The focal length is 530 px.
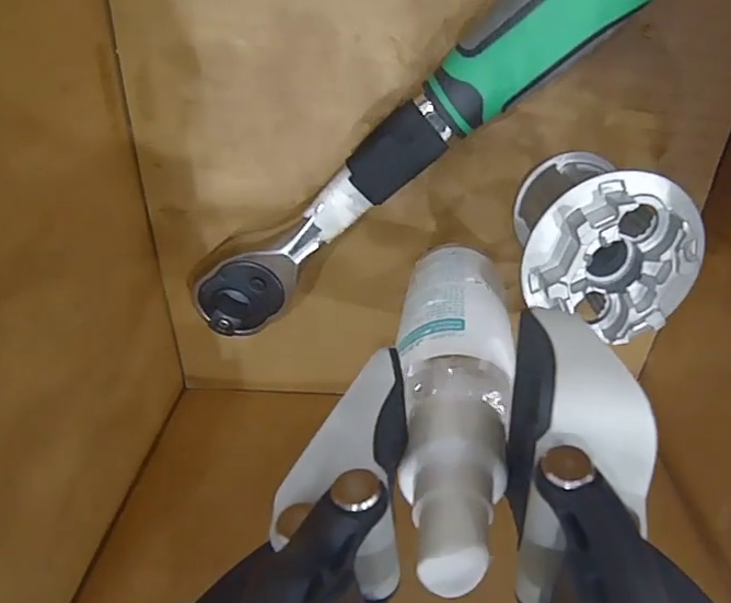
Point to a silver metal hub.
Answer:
(612, 262)

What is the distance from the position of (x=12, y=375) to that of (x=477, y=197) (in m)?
0.15

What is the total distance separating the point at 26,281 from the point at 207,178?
0.245 feet

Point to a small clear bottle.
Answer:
[450, 320]

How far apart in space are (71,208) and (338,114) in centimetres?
8.6

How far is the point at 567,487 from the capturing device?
77 mm

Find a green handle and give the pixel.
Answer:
(548, 19)

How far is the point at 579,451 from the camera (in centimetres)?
8.2

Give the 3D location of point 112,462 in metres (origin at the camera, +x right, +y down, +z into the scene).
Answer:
(-0.086, 0.057, 0.198)

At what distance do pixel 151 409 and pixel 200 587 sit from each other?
7.7 centimetres

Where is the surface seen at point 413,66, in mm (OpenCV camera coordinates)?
(15, -78, 181)

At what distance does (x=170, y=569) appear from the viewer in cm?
18.3

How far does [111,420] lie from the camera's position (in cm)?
19.8

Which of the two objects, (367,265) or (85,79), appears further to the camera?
(367,265)

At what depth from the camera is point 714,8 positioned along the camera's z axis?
15.9 cm

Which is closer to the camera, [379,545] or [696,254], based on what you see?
[379,545]

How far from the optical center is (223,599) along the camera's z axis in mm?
79

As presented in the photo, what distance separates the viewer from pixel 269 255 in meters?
0.20

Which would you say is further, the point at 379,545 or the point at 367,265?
the point at 367,265

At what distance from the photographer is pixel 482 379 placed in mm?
116
